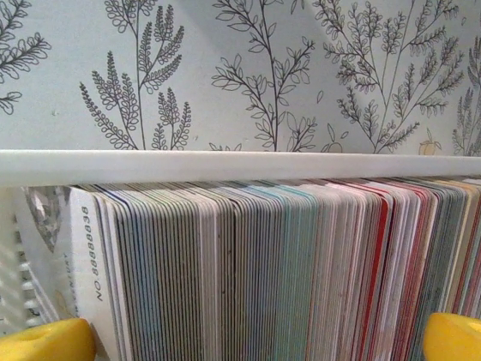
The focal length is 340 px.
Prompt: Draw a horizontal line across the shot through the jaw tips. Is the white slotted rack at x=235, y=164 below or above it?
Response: above

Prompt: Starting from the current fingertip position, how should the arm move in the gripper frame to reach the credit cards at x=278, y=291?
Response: right by 0.006 m, then up by 0.009 m, then forward by 0.007 m

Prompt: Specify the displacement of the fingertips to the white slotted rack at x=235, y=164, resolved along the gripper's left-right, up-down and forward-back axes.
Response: left by 0.007 m, then up by 0.040 m, then forward by 0.028 m

